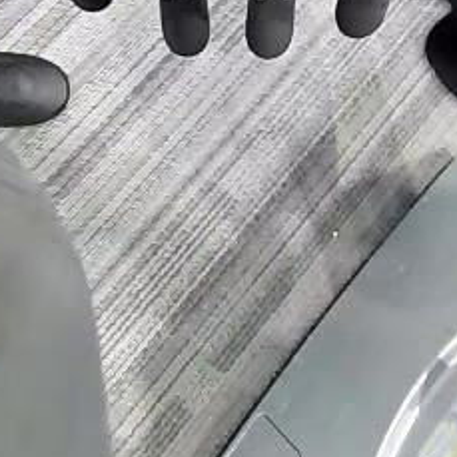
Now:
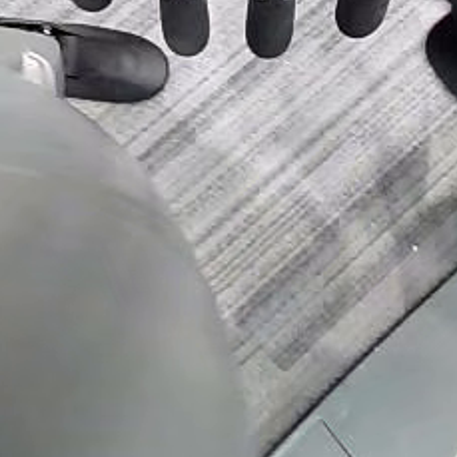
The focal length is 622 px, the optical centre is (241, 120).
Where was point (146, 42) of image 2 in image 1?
[43, 62]
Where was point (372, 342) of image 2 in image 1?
[306, 331]
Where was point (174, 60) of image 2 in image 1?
[78, 77]
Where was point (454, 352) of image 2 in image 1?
[379, 327]
